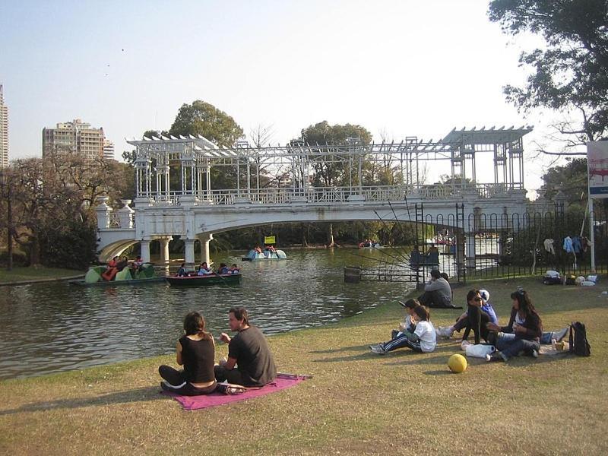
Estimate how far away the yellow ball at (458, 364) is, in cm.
902.3
